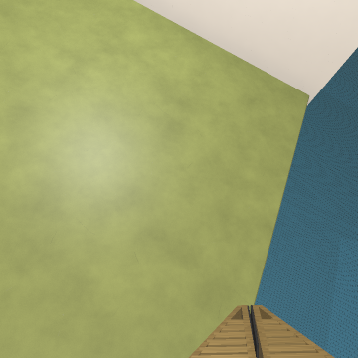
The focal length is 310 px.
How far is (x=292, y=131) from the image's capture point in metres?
0.58

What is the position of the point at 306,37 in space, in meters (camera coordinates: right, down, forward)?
(0.237, -0.264, 0.548)

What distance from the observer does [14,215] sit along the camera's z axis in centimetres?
41.3

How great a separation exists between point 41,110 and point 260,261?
396 millimetres

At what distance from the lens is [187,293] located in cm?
40.7

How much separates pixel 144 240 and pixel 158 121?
0.665 ft

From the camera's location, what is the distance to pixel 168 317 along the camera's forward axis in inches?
15.35

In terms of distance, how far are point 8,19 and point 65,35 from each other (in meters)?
0.09

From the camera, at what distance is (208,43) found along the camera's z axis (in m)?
0.64

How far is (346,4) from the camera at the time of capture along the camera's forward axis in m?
0.48

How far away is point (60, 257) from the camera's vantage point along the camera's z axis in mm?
400

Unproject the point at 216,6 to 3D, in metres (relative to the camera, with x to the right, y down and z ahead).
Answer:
(0.073, -0.328, 0.581)

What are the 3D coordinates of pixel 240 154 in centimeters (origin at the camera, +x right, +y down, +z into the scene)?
(10.8, -4.2, 52.8)

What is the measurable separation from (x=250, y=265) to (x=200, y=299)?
0.291 feet

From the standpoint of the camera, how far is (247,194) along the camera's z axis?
494 mm

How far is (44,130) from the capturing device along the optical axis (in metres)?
0.47
